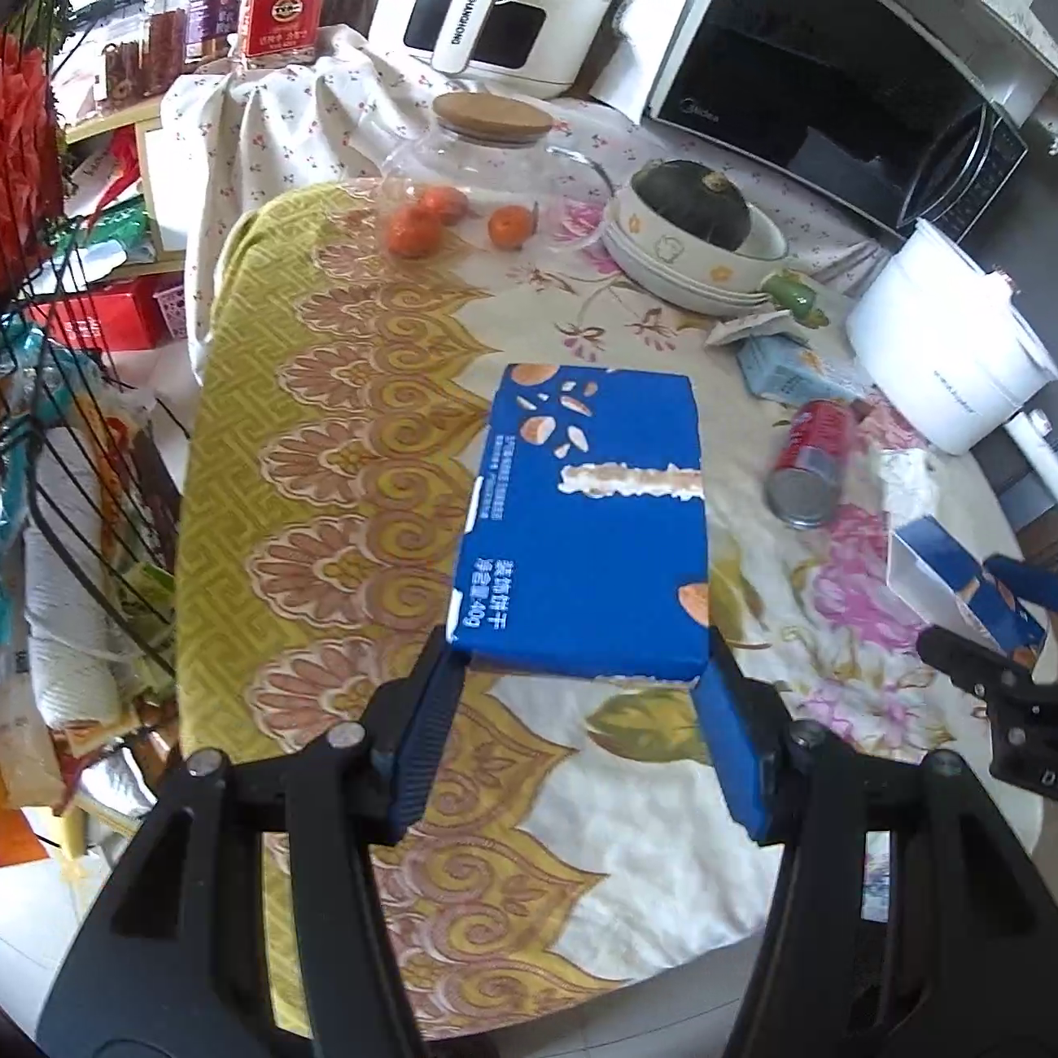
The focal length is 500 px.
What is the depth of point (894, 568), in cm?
17.8
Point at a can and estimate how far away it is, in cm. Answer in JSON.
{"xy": [806, 483], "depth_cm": 27.9}
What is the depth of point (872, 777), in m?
0.064
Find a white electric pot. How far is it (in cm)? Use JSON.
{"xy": [937, 332], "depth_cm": 36.1}
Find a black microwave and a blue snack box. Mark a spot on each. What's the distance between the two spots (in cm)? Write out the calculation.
Black microwave: pixel (850, 126), depth ≈ 33.3 cm
Blue snack box: pixel (584, 548), depth ≈ 11.4 cm
Offset in the image plane ≈ 48.6 cm
Depth offset = 33.3 − 11.4 = 21.9 cm
Total distance = √(offset in the image plane² + depth offset²) = √(48.6² + 21.9²) = 53.3 cm
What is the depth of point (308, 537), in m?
0.207
